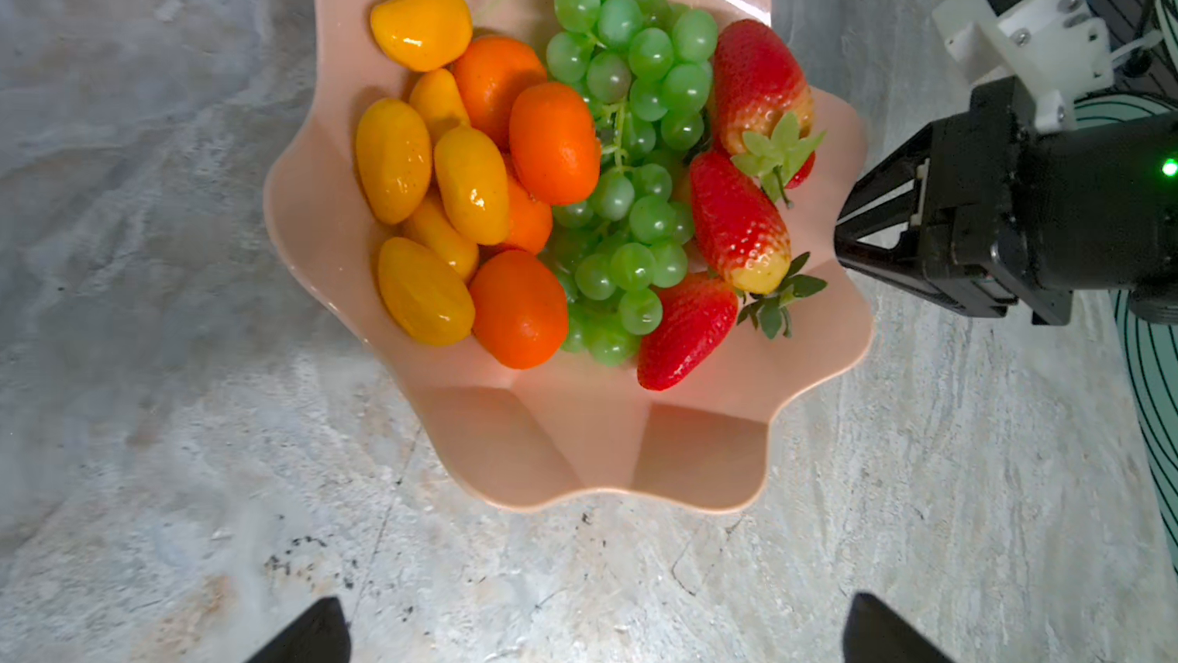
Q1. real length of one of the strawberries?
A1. 5.3 cm

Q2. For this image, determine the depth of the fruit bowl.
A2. 19.4 cm

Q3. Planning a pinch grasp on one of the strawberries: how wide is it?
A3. 3.5 cm

